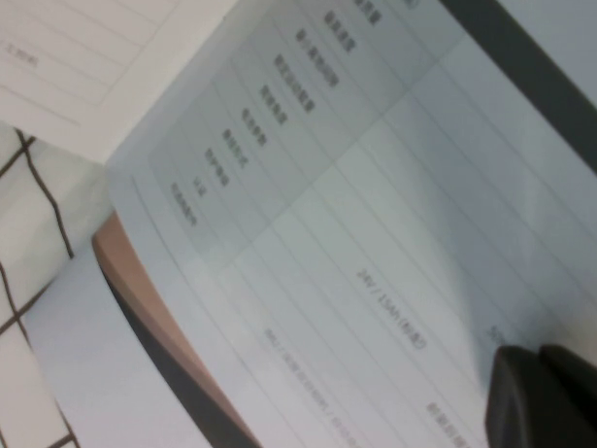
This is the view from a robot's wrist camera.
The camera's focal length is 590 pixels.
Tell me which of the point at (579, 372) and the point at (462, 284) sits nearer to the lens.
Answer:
the point at (579, 372)
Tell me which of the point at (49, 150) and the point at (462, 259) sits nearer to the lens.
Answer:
the point at (462, 259)
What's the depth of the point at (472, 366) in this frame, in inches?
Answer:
5.1 inches
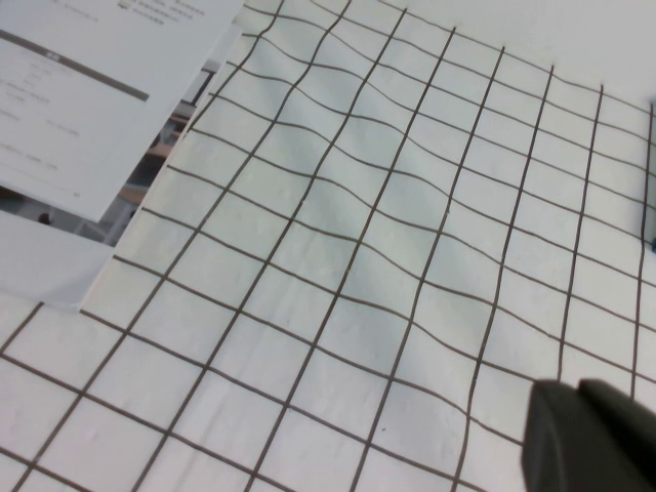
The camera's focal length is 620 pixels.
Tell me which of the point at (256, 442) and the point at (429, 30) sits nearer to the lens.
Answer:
the point at (256, 442)
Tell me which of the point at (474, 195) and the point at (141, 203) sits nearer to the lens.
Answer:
the point at (141, 203)
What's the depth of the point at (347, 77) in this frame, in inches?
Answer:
19.8 inches
